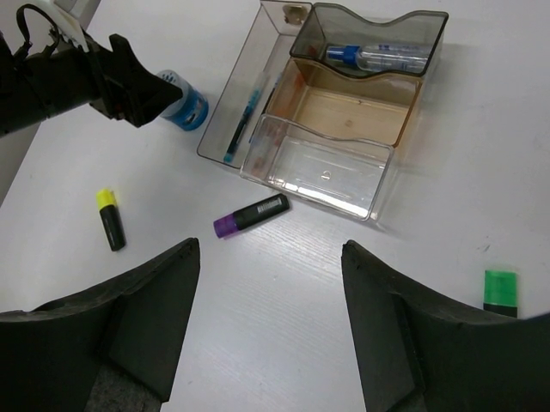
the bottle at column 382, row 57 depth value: 40.4 cm.
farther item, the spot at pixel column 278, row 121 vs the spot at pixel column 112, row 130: The spot at pixel column 112, row 130.
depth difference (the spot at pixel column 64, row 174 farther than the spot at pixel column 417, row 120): 22.1 cm.
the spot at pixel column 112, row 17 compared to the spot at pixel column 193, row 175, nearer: The spot at pixel column 193, row 175.
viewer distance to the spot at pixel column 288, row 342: 39.4 cm.
